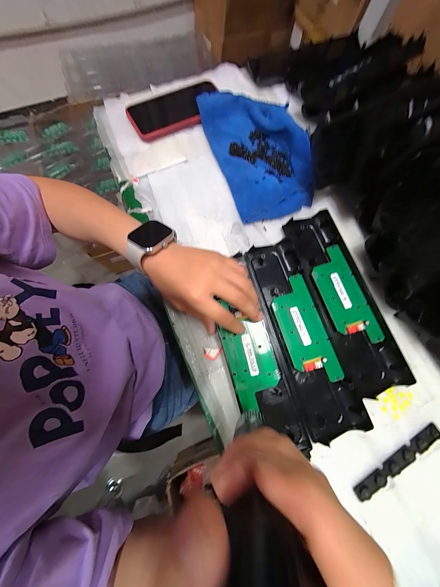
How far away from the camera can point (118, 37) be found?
3.292 feet

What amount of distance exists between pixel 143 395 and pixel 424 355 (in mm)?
409

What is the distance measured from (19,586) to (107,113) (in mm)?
551

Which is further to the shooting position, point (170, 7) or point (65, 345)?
point (170, 7)

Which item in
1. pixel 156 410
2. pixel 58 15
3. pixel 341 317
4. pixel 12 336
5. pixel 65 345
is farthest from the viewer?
pixel 58 15

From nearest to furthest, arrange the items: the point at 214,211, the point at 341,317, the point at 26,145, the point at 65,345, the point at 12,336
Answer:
the point at 12,336, the point at 65,345, the point at 341,317, the point at 214,211, the point at 26,145

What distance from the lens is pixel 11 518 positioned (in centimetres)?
14.5

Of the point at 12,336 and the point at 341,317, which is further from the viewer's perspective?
the point at 341,317

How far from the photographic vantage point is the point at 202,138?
1.116 ft

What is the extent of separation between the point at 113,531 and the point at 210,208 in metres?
0.39

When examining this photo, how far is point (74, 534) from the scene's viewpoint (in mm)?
180

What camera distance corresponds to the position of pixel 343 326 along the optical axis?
261 millimetres

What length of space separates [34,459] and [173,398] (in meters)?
0.25

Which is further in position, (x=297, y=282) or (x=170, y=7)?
(x=170, y=7)

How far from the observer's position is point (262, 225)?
1.003 feet

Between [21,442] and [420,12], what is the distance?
1327mm

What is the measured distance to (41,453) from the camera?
17.0 centimetres

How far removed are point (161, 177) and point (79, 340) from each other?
10.50 inches

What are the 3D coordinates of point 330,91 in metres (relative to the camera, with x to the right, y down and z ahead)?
(0.193, -0.350, 0.351)

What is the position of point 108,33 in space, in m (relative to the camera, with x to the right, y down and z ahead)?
(-0.542, -1.259, 0.980)

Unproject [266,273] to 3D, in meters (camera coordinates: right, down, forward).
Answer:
(0.066, -0.028, 0.289)

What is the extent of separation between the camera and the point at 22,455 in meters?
0.16

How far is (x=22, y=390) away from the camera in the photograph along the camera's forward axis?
179 mm
